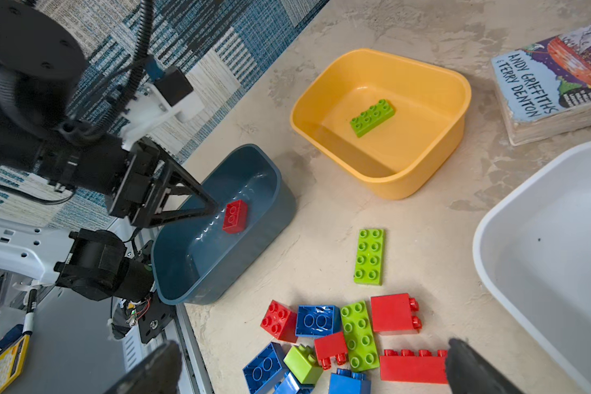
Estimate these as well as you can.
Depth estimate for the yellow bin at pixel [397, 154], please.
395 millimeters
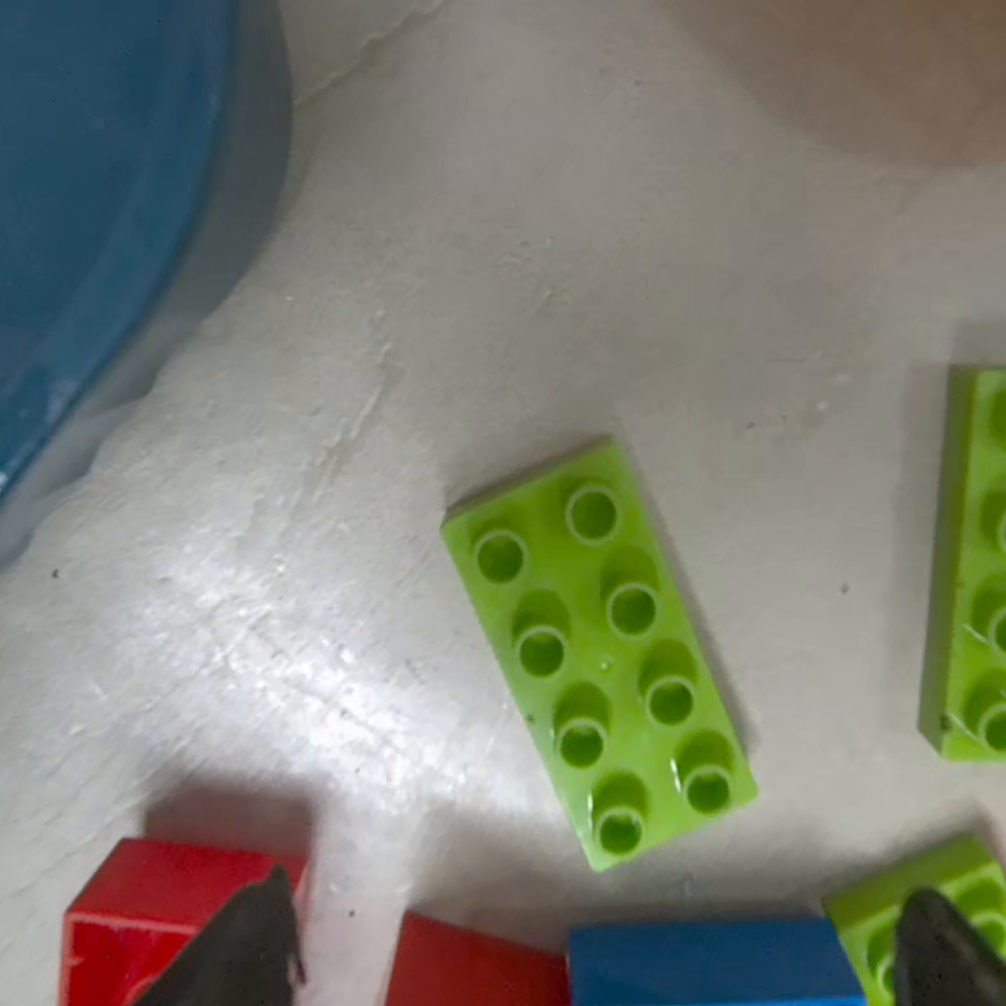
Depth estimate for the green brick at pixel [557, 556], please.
142 millimeters
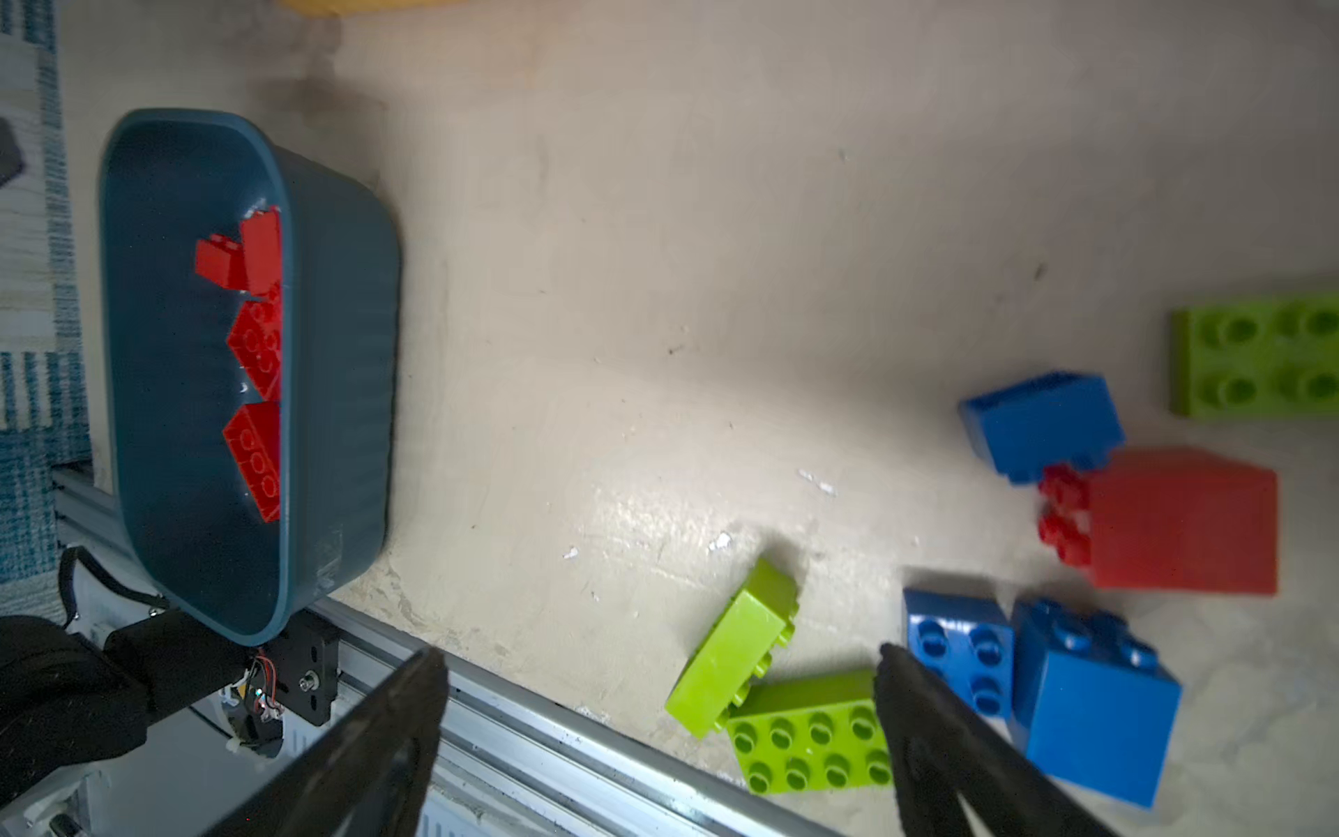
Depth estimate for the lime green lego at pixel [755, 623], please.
180 millimeters
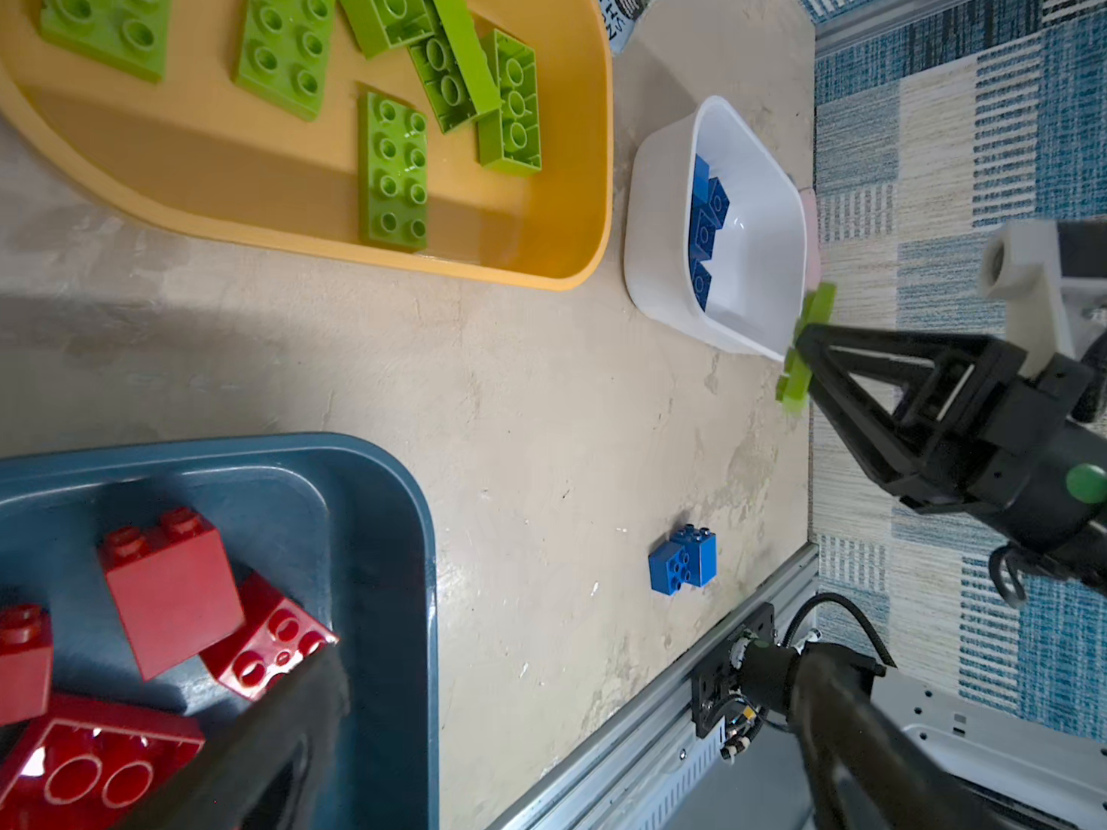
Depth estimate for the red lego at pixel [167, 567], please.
168 millimeters
